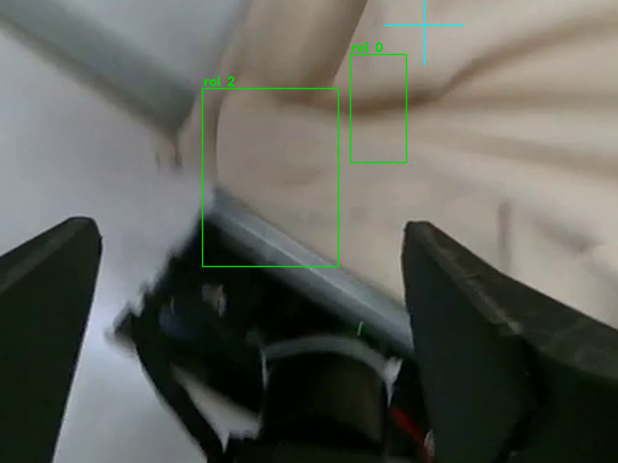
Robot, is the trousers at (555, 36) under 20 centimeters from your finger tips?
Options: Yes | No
Yes
